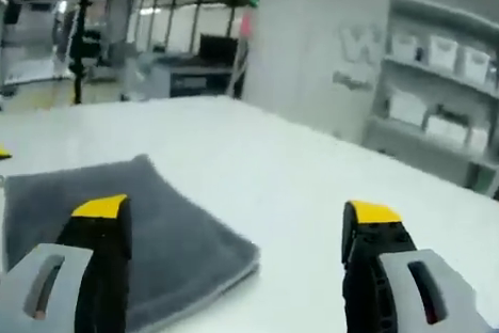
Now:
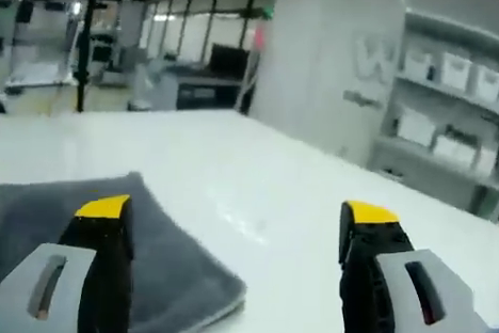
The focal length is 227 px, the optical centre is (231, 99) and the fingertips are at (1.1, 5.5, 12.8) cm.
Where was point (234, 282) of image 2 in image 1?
[248, 248]
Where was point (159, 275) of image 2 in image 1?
[175, 249]
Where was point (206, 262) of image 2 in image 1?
[221, 231]
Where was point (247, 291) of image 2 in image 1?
[261, 255]
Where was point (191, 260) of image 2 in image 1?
[207, 232]
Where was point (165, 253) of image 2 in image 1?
[181, 227]
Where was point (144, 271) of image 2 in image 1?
[163, 245]
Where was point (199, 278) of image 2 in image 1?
[216, 246]
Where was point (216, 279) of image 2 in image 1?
[232, 246]
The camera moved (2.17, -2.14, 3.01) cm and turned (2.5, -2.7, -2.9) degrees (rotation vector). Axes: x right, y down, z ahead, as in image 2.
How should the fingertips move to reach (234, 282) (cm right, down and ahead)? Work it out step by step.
Match in image 1: (248, 248)
Lens distortion: too large to triangulate
Estimated depth ≈ 23.7 cm
Right of the camera ≈ 0.3 cm
Down from the camera ≈ 25.0 cm
From the fingertips = (right, down, depth) - fingertips = (0.3, 25.0, 23.7) - (1.1, 5.5, 12.8) = (-0.8, 19.5, 10.9) cm
Would closing now pinch that exact spot? no
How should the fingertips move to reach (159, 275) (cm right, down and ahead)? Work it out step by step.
Match in image 1: (175, 249)
Lens distortion: too large to triangulate
Estimated depth ≈ 22.3 cm
Right of the camera ≈ -9.6 cm
Down from the camera ≈ 23.4 cm
From the fingertips = (right, down, depth) - fingertips = (-9.6, 23.4, 22.3) - (1.1, 5.5, 12.8) = (-10.7, 17.9, 9.5) cm
Would closing now pinch that exact spot? no
